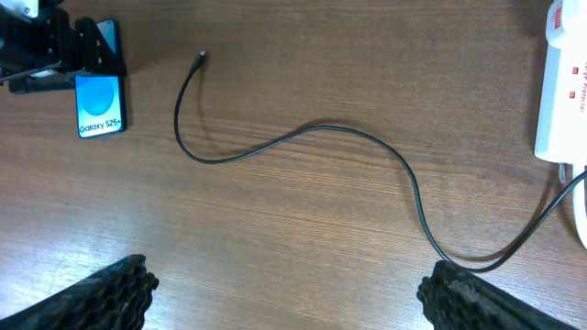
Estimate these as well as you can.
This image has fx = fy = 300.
i need the depth for pixel (x=425, y=166)
Report lengths in inches. Tell me briefly.
Answer:
The camera is 12.6 in from pixel (x=425, y=166).
Depth of pixel (x=182, y=46) from the viewer? Report lengths in inches. Tell me briefly.
Answer:
About 15.5 in from the camera.
If I'm looking through this camera, how far away is pixel (x=556, y=244)? Report lengths in inches. Tell me briefly.
Answer:
The camera is 11.4 in from pixel (x=556, y=244).
Farther one, pixel (x=466, y=195) or pixel (x=59, y=264)? Tell me briefly.
Answer:
Pixel (x=59, y=264) is further away.
For the log: distance between pixel (x=466, y=195) and pixel (x=448, y=137)? Report lengths in inches. Tell me briefly.
Answer:
Roughly 2.5 in.
